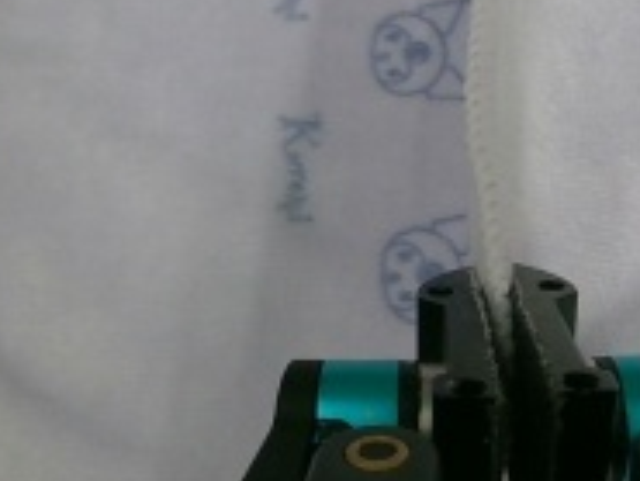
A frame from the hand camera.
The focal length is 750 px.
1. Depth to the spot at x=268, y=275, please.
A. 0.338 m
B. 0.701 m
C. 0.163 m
C
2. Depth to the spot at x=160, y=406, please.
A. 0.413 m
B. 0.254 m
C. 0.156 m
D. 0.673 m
C
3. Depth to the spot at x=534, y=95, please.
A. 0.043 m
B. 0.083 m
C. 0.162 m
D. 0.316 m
C
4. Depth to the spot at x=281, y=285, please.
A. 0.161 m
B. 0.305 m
A
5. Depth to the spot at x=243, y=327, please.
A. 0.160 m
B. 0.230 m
A
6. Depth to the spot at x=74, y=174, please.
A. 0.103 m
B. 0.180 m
B
